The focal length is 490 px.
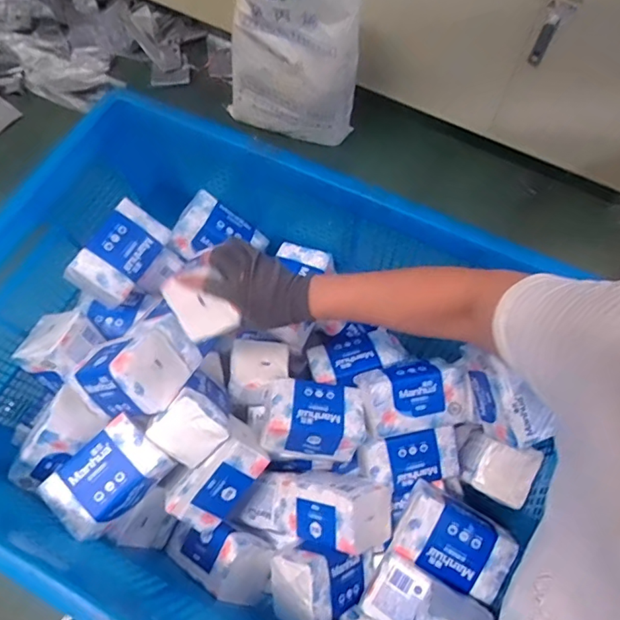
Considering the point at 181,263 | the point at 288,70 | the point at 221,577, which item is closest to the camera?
the point at 221,577

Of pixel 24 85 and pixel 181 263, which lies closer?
pixel 181 263

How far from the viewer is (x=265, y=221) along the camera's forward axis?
82.5 cm

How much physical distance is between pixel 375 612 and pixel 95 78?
7.294 ft

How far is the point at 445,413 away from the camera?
0.723 metres

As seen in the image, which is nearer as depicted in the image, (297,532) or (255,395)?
(297,532)

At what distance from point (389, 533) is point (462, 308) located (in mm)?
410

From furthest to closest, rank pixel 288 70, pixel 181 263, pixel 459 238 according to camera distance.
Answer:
1. pixel 288 70
2. pixel 181 263
3. pixel 459 238

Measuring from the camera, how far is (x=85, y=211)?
758mm

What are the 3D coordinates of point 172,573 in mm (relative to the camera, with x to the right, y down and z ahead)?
(-196, 375, 693)

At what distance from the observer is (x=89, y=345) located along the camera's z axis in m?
0.730

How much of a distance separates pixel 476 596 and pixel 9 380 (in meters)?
0.734

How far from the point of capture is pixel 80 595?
468 mm

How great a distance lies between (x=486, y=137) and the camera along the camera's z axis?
6.064 ft

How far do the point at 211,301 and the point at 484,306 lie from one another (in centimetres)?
34.2

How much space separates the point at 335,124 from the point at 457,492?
144.4 cm

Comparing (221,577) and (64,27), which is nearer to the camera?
(221,577)

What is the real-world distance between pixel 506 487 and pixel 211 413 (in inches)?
16.76

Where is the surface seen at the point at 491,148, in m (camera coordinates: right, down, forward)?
(0.685, -0.608, 1.876)

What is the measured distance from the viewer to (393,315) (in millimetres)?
535

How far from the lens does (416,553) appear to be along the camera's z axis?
64.8 centimetres

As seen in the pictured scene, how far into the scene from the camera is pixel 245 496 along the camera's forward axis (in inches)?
30.88

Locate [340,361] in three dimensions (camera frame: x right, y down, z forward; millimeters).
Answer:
(49, 83, 792)
